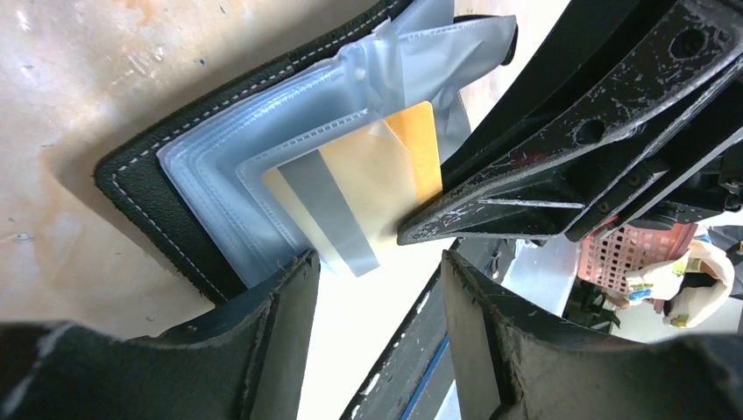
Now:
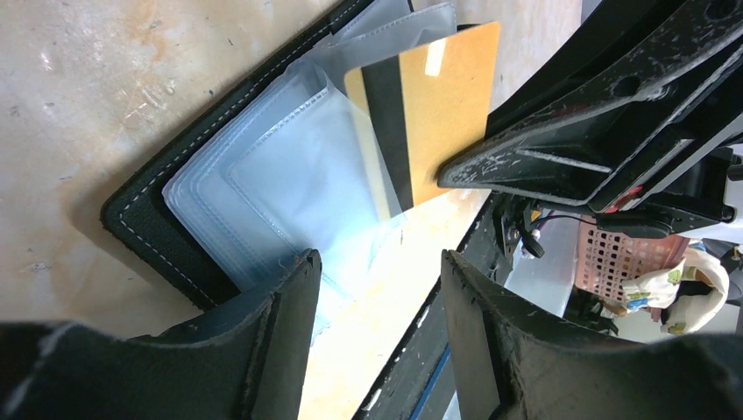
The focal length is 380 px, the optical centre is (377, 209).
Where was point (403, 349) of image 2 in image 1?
[402, 334]
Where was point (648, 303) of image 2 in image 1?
[651, 294]
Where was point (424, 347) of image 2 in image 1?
[424, 333]
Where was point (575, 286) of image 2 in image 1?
[577, 277]
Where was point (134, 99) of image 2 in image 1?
[120, 65]
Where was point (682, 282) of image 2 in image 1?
[686, 273]
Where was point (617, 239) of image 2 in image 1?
[621, 230]
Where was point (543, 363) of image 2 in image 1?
on the gripper
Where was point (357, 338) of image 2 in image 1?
[356, 321]
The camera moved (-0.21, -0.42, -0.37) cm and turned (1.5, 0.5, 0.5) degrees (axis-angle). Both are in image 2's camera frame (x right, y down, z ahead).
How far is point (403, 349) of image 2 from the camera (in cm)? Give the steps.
Same point in image 1: (402, 334)
Lens distortion: small
With the camera's turn undone = (402, 334) rotated by (-1.5, -0.5, -0.5) degrees = (400, 345)
Shift in y = 345 − 349 = -4 px, too small to triangulate
Depth ≈ 24.9 cm
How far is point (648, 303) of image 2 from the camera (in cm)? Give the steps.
Same point in image 1: (651, 294)
Lens distortion: small
With the camera's turn undone = (651, 294) rotated by (-1.5, -0.5, -0.5) degrees = (648, 302)
Shift in y = 302 − 303 = -1 px, too small to triangulate
Depth ≈ 72.3 cm
